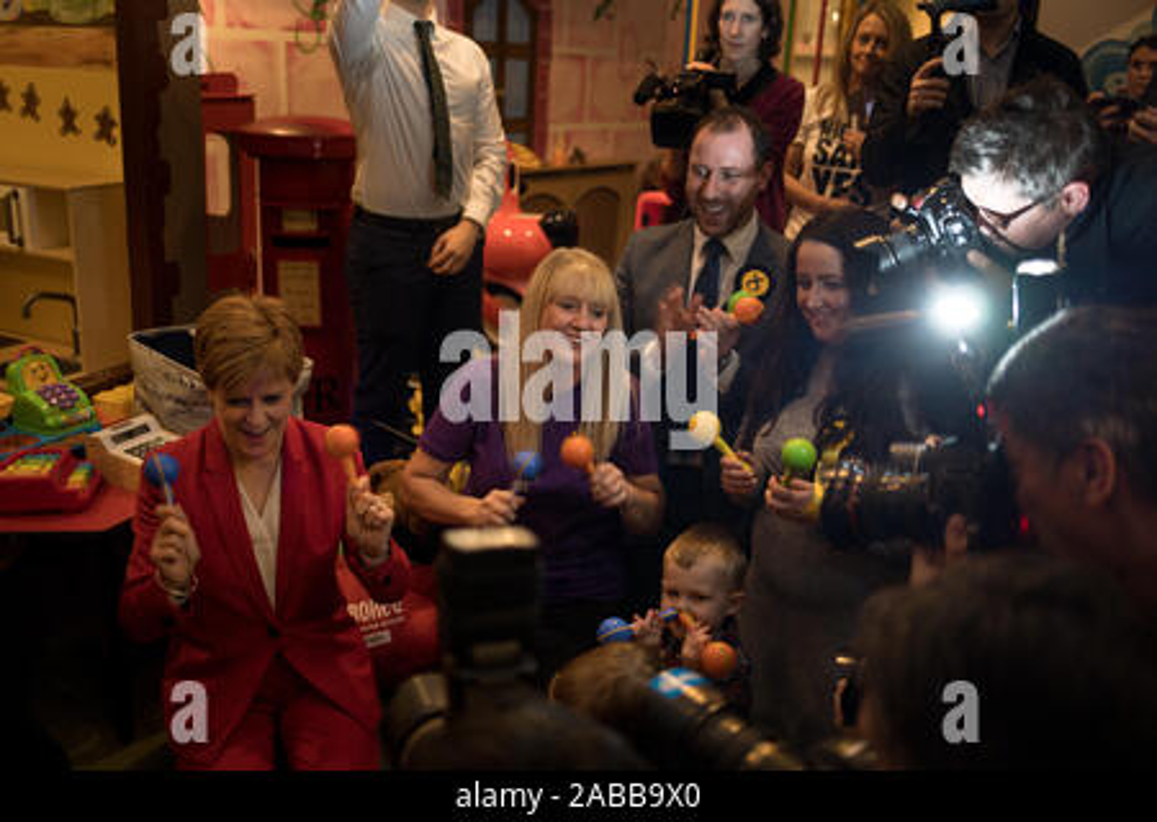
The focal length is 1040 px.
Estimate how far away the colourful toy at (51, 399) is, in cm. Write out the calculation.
Edge pixels: (10, 411), (96, 412)
True size ≈ 20.9 cm
Size in the image = sqrt((96 - 10)^2 + (412 - 411)^2) = 86 px
Depth = focal length * true size / size in the image = 1040 * 20.9 / 86 = 252.7 cm
